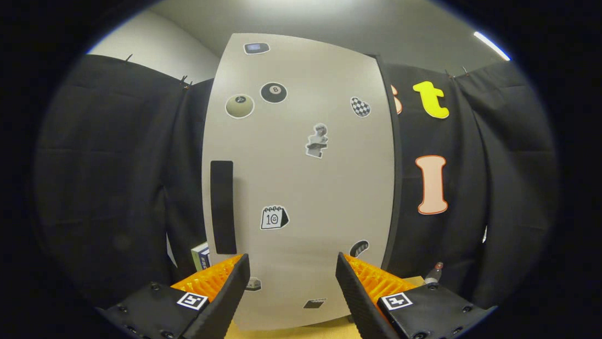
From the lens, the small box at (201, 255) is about 47.5 cm away.
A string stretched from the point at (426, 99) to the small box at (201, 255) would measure 129.2 cm.
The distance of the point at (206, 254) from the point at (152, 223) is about 52.1 cm.
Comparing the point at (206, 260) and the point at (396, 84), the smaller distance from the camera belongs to the point at (206, 260).
